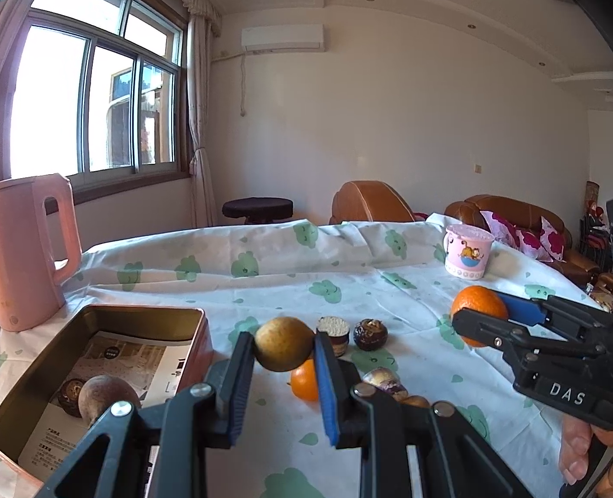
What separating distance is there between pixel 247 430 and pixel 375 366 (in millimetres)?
133

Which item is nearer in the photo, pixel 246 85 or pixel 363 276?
pixel 363 276

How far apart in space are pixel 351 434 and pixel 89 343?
0.290 meters

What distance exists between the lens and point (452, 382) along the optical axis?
7.80 inches

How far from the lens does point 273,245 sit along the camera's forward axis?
1.439ft

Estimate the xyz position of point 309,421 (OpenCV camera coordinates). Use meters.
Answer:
(0.005, 0.127, 0.167)

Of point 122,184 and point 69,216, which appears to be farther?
point 122,184

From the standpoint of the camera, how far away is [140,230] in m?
1.500

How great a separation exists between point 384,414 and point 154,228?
6.431ft

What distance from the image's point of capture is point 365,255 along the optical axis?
0.459 metres

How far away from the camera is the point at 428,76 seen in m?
2.110

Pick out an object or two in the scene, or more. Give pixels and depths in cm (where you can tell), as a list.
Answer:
- pink kettle [24,249]
- brown round fruit [106,395]: 11.6 cm
- open tin box [152,315]: 22.3 cm
- pink cartoon cup [466,251]: 41.7 cm
- small yellow-brown fruit [284,344]: 10.4 cm

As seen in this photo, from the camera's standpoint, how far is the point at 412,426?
0.200 feet

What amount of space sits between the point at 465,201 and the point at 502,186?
64.1 cm

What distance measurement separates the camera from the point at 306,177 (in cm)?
248.8

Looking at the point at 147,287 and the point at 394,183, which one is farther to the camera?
the point at 394,183

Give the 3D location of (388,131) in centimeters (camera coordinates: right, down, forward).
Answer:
(80.9, -115.3, 232.7)

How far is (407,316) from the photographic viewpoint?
1.017 feet
